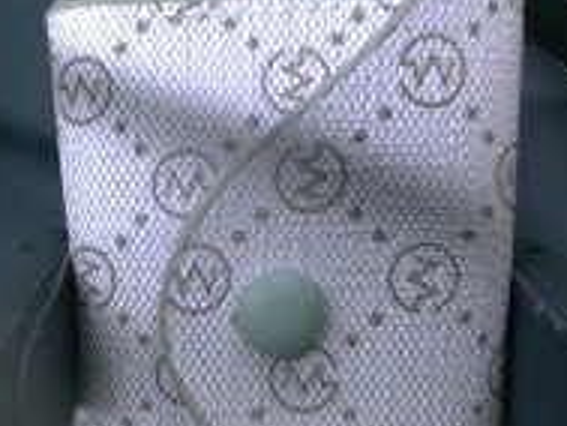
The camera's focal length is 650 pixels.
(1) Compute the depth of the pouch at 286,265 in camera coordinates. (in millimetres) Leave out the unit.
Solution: 78
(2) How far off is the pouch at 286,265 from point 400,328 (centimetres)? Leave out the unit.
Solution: 1.6
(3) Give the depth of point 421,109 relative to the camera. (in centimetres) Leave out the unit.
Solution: 7.6
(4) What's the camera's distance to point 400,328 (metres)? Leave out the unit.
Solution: 0.079
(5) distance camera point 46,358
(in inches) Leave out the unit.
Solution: 2.9
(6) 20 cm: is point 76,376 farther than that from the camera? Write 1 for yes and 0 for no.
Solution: 0
